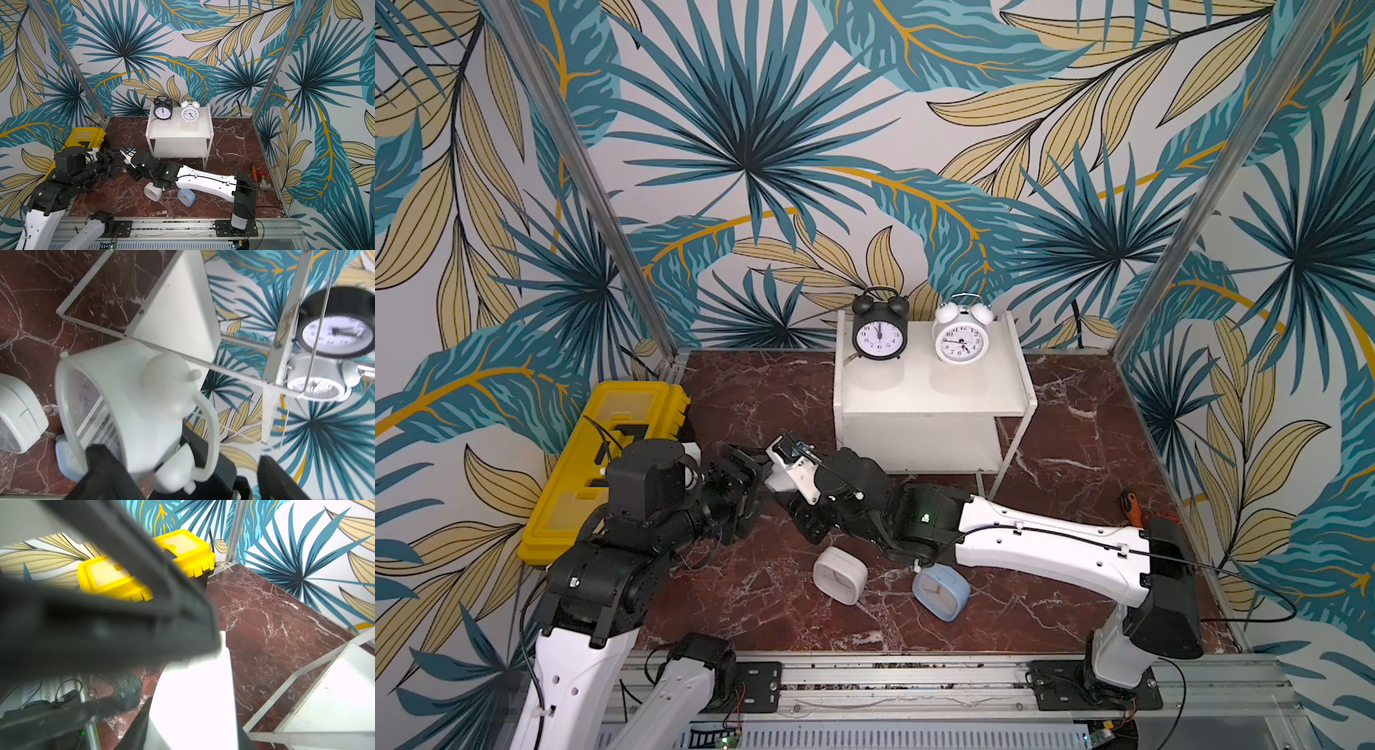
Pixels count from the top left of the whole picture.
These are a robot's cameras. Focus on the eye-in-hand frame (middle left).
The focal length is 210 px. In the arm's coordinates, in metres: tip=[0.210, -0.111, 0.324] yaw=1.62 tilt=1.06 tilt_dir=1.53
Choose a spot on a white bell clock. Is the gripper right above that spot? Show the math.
White bell clock: at (138, 393)
Where the gripper would land: (136, 437)
Offset right in the picture: about 0.014 m
Offset up in the picture: about 0.014 m
Picture right, in the arm's axes = (cos(yaw), sin(yaw)) = (cos(1.62), sin(1.62)) = (-0.049, 0.999)
Picture up, in the arm's axes = (-sin(yaw), cos(yaw)) = (-0.999, -0.049)
Move = offset right * picture right + offset up * picture up = 0.014 * (-0.049, 0.999) + 0.014 * (-0.999, -0.049) = (-0.015, 0.013) m
New position = tip + move = (0.210, -0.111) + (-0.015, 0.013) = (0.195, -0.098) m
Distance to move = sqrt((-0.015)^2 + 0.013^2) = 0.01985 m
Lined up (within 0.02 m)? 0.01985 < 0.02, so yes
